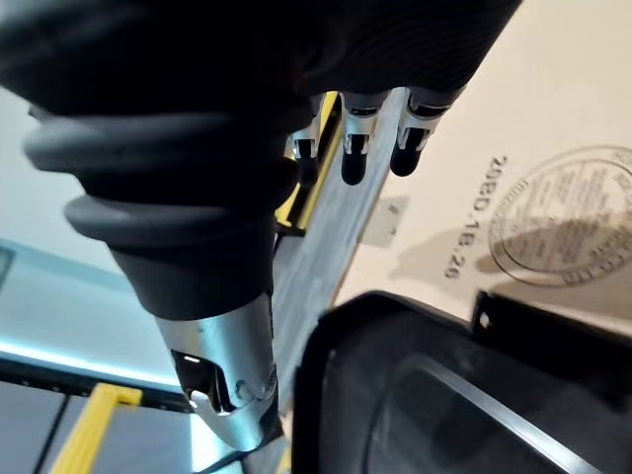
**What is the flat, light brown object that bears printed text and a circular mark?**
A piece of cardboard, likely a box

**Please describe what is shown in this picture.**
Black and silver robotic fingers are seen close up beside a black object and a brown cardboard surface printed with text and a circular mark, with yellow structures in the background.

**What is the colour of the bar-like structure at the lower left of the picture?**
Yellow

**Compute the depth of the round stamp @ [553, 211] in camera coordinates. [cm]**
Approx. 12.9 centimeters

